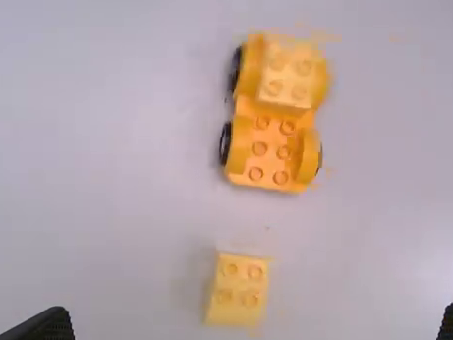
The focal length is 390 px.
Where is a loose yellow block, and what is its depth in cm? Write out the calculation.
Pixel: (240, 290)
Edge pixels: (233, 326), (241, 255)
Apparent span = sqrt((241 - 233)**2 + (326 - 255)**2) = 71 px
True span ~ 4.3 cm
Depth = focal length * true span / apparent span = 390 * 4.3 / 71 = 23.6 cm
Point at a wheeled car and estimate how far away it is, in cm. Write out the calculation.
Pixel: (272, 136)
Edge pixels: (265, 188), (288, 38)
Apparent span = sqrt((288 - 265)**2 + (188 - 38)**2) = 152 px
True span ~ 9.0 cm
Depth = focal length * true span / apparent span = 390 * 9.0 / 152 = 23.1 cm
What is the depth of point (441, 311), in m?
0.283
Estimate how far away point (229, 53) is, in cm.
25.5
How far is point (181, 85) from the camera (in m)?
0.247
